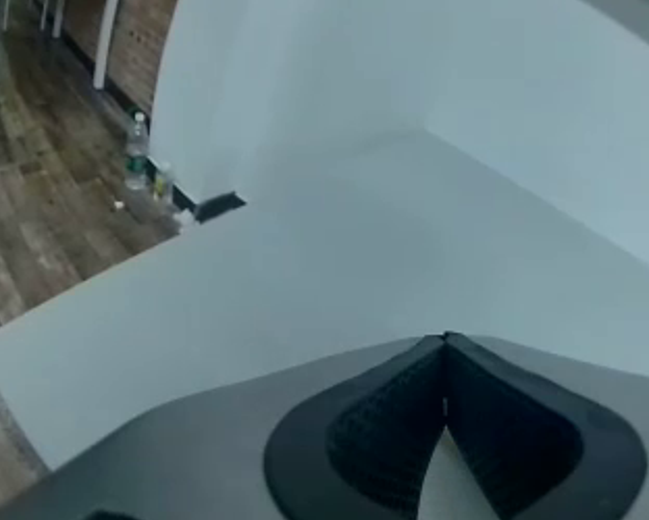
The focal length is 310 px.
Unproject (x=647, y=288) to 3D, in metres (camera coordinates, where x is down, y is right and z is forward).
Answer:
(0.132, 0.797, 0.545)

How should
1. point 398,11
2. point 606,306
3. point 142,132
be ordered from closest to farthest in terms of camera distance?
point 606,306, point 398,11, point 142,132

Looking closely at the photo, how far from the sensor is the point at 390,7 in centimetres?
74.0

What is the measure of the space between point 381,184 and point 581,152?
0.648 metres

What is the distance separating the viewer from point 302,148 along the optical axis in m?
1.151

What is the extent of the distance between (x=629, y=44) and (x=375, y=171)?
78.6 cm

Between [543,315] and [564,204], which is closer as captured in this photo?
[543,315]

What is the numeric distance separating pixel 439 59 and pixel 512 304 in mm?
744

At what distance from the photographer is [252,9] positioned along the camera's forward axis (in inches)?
32.26

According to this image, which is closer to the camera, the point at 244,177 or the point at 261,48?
the point at 261,48

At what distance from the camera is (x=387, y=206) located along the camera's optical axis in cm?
45.9

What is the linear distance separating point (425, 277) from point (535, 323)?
16.6 centimetres

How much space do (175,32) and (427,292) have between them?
1.308 meters

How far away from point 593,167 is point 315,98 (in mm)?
949

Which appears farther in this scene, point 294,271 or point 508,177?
point 508,177

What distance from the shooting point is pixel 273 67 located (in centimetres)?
105.7

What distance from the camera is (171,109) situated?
3.918ft

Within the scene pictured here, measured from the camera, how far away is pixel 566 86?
57.9cm

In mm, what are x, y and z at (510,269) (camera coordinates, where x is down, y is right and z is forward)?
(26, 282, 437)

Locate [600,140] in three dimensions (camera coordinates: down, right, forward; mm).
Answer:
(-301, 743, 595)

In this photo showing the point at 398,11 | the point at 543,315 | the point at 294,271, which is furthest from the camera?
the point at 398,11

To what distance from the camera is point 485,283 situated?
1.295 feet

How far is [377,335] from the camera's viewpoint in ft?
0.956
